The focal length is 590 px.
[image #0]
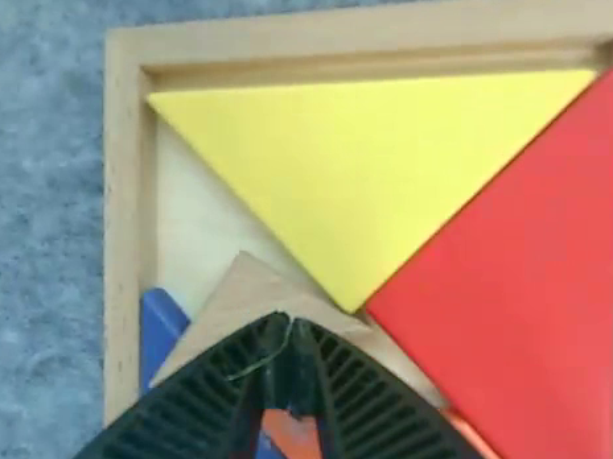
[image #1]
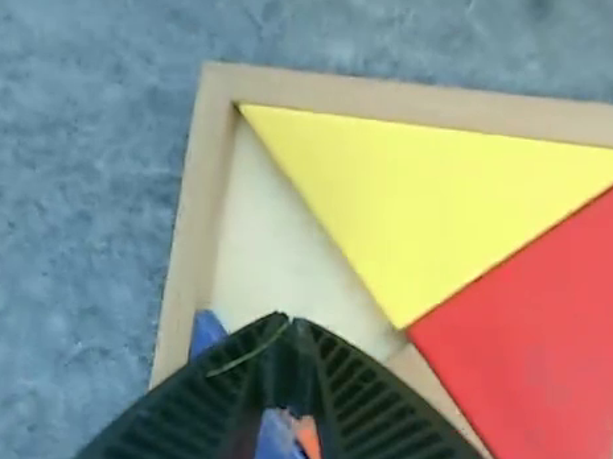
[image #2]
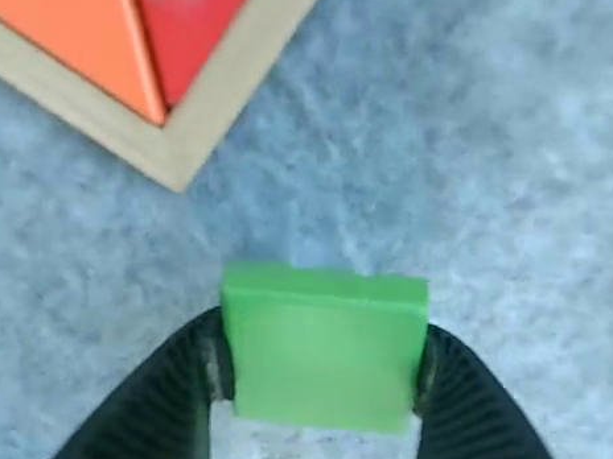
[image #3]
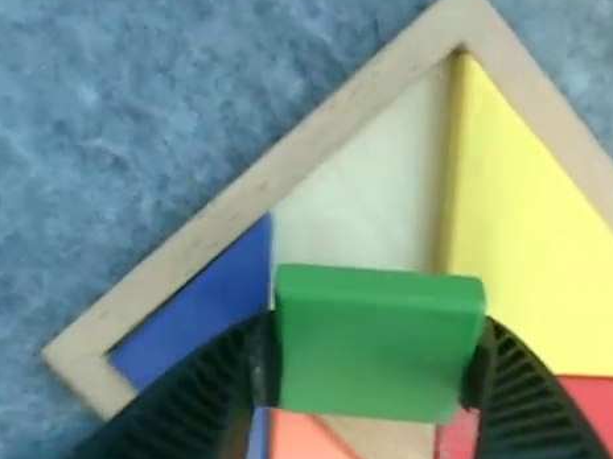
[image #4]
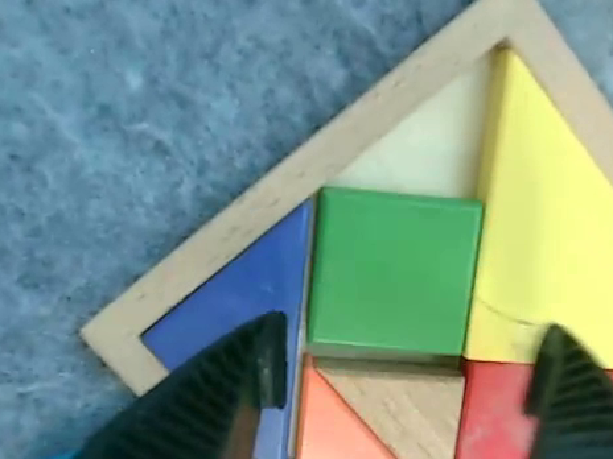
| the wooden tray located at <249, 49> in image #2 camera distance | 4 inches |
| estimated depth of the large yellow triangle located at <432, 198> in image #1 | 5 inches |
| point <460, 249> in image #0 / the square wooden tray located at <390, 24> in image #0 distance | 2 inches |
